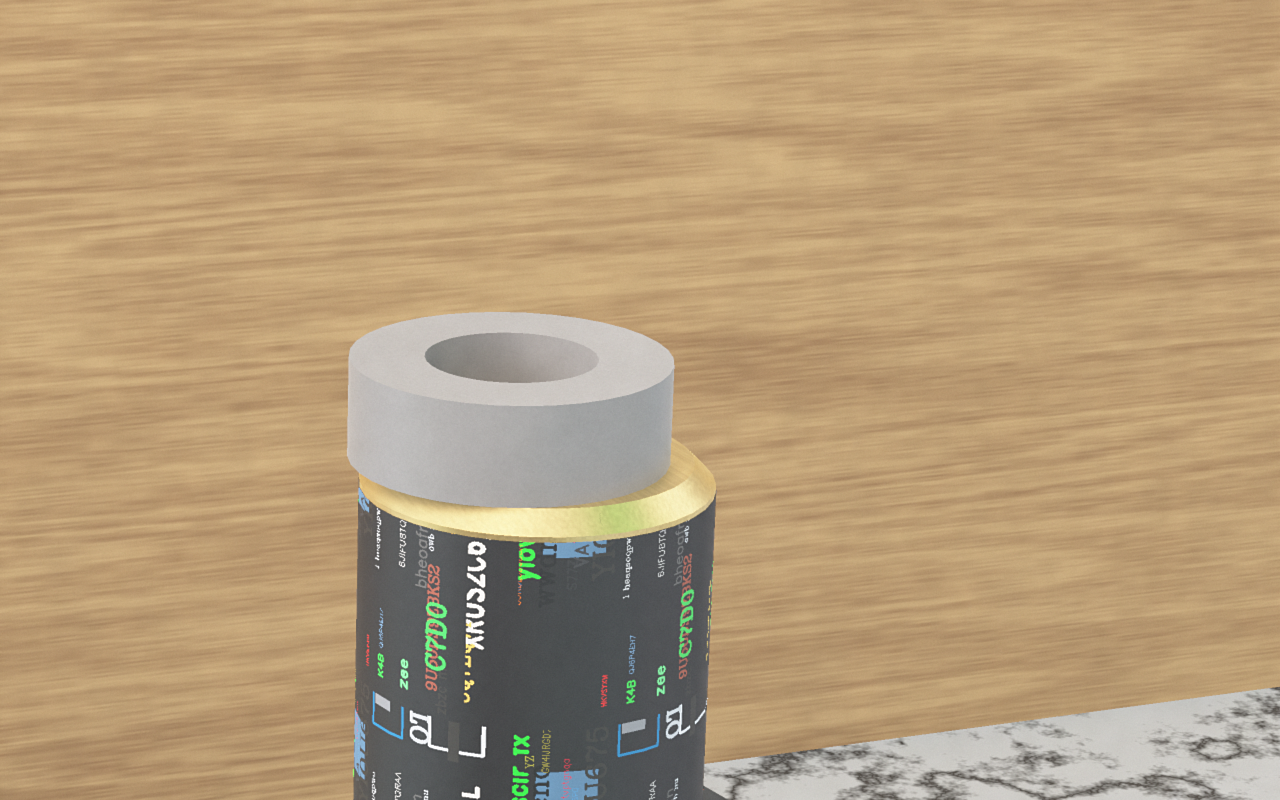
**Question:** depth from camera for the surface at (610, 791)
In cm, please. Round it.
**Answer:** 74 cm.

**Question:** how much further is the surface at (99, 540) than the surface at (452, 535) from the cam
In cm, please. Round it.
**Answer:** 274 cm.

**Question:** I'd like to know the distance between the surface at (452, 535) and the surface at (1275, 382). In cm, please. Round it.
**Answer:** 325 cm.

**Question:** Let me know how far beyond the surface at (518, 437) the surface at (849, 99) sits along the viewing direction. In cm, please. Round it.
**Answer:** 292 cm.

